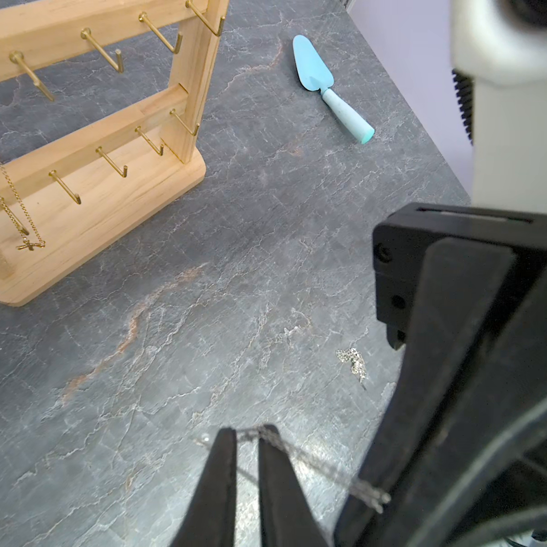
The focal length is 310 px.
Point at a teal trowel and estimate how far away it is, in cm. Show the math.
Location: (315, 76)
Opposite edges: (293, 45), (364, 143)
Apparent size = √((364 − 293)² + (143 − 45)²) = 121 px
Physical size ≈ 19.3 cm
Distance = focal length × physical size / apparent size = 310 × 19.3 / 121 = 49.4 cm
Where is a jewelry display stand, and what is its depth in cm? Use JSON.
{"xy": [111, 198], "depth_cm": 31.7}
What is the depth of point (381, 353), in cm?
37.7
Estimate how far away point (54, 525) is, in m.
0.229
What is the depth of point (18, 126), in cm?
32.4
